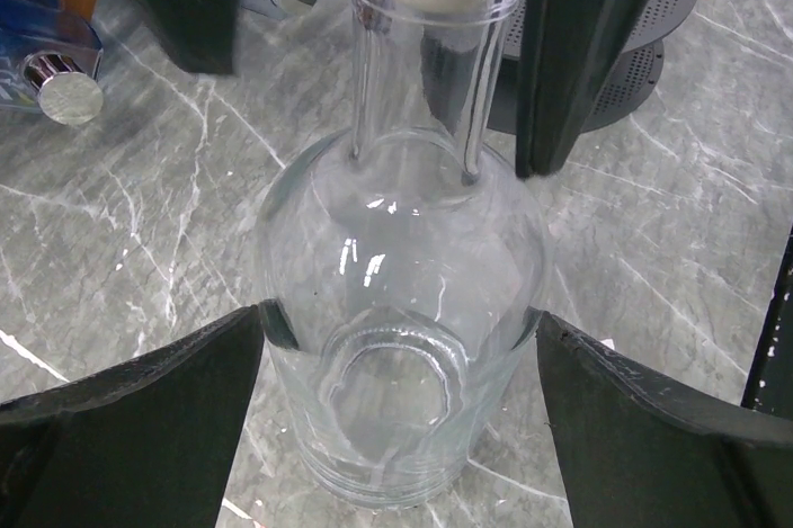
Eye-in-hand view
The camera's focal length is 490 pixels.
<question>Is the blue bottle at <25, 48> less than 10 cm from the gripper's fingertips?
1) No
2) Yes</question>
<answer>1)</answer>
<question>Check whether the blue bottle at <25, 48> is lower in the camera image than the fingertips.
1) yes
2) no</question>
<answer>2)</answer>
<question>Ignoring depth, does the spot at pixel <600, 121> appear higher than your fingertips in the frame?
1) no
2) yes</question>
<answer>2)</answer>
